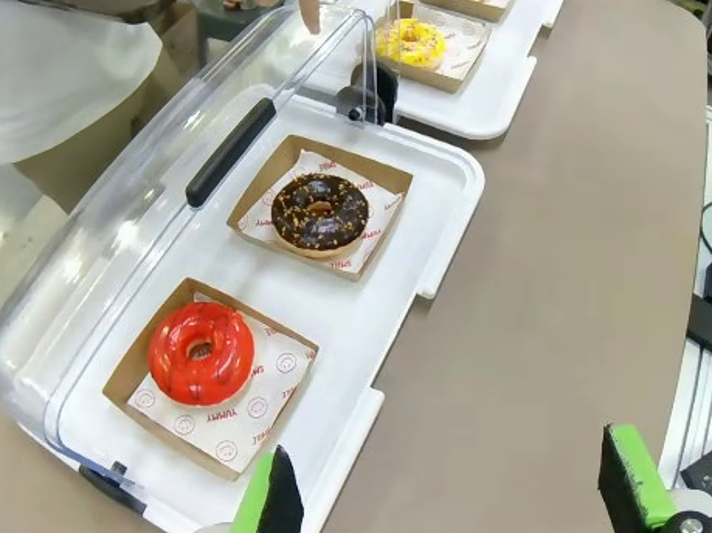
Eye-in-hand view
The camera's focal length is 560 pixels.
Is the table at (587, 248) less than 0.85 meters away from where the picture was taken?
Yes.
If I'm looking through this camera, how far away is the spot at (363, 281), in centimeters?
About 52.3 centimeters.
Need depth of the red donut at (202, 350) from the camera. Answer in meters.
Maybe 0.469 meters.
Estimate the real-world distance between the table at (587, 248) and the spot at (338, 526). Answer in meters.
I get 0.366 meters.
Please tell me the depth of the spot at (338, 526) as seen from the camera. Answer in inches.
Close to 16.2 inches.
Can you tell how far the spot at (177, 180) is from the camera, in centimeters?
Roughly 35.2 centimeters.
